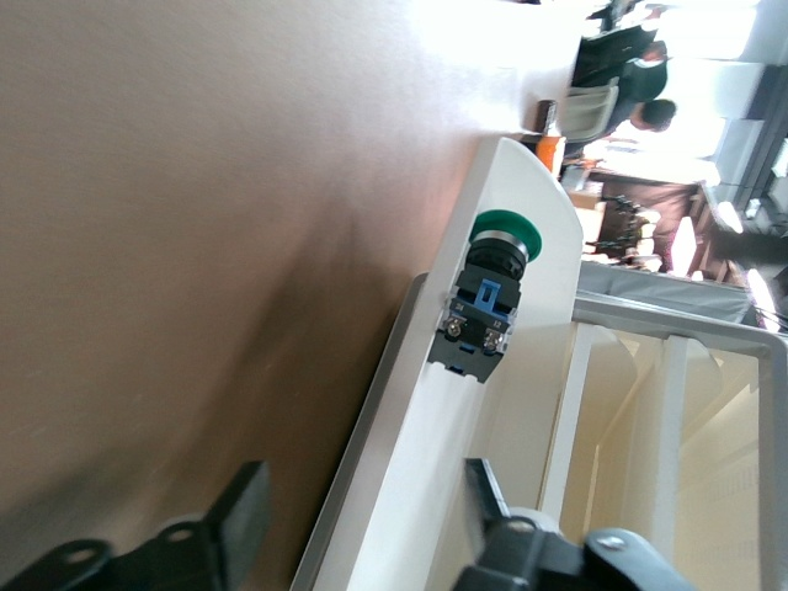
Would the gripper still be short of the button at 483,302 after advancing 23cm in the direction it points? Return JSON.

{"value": false}

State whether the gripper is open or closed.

Open

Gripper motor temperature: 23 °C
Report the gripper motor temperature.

The gripper motor temperature is 23 °C.

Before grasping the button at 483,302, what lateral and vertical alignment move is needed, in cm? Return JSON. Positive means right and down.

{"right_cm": 5.6, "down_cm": -5.3}

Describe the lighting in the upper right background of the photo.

The background there is brightly lit, with overexposed windows and lights.

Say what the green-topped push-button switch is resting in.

A white bin or tray

